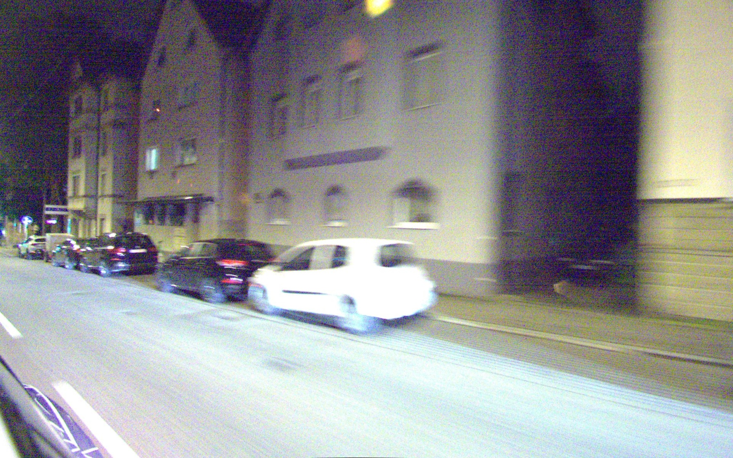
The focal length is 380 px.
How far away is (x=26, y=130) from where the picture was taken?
35.5 metres

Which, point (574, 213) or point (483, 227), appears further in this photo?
point (574, 213)

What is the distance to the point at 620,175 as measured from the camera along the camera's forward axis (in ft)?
69.9

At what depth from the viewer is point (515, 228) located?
33.7ft

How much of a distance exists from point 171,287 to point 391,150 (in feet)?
23.0

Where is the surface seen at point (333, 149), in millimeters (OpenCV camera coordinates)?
(-803, -2223, 11134)

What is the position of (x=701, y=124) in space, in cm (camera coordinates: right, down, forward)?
(555, -163, 621)

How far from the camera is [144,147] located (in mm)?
22303

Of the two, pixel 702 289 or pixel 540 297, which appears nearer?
pixel 702 289

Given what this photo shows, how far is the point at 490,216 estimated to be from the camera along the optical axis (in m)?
8.77

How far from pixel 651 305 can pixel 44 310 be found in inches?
464

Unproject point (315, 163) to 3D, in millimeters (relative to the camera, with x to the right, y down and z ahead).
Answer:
(-1434, -1981, 12188)

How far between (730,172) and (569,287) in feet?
16.0

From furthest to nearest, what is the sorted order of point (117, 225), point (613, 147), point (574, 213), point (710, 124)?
point (117, 225)
point (613, 147)
point (574, 213)
point (710, 124)

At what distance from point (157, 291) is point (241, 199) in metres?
8.05

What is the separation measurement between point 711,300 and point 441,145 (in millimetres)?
5720

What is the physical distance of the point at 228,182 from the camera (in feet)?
57.6

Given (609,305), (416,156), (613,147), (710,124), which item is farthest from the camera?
(613,147)

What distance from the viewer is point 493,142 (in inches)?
347

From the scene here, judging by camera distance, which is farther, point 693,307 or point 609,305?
point 609,305

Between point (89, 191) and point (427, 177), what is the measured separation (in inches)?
1118

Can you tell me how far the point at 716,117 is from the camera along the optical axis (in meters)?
6.11

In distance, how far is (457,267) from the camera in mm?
8931
